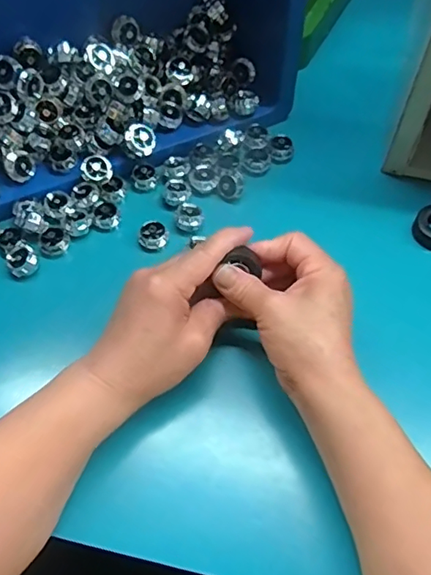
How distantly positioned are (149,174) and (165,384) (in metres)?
0.219

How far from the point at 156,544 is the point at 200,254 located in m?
0.192

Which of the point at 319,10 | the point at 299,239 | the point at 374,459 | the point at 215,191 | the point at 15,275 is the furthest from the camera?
the point at 319,10

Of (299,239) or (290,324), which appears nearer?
(290,324)

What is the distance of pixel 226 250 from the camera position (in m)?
0.362

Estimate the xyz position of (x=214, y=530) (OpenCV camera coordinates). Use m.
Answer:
(-0.001, 0.160, 0.340)

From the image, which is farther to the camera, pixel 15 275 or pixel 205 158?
pixel 205 158

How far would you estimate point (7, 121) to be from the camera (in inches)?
17.59

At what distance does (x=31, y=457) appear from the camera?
309 mm

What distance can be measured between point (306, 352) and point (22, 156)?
0.295 m

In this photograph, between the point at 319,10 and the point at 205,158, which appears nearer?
the point at 205,158

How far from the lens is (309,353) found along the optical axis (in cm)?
32.3

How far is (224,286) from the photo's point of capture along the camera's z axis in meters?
0.367

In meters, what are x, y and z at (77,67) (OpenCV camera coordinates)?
(-0.119, -0.189, 0.472)

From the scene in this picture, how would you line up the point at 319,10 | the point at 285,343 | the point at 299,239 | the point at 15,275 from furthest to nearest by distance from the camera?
1. the point at 319,10
2. the point at 15,275
3. the point at 299,239
4. the point at 285,343

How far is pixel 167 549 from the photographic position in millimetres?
336

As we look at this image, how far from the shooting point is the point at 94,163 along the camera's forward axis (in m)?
0.459

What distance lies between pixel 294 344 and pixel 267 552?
0.135 metres

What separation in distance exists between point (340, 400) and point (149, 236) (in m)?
0.220

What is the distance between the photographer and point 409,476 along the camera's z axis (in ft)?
0.937

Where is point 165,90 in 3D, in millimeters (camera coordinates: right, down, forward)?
(-47, -180, 503)

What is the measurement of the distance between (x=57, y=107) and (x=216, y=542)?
373mm

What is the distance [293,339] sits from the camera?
329 millimetres
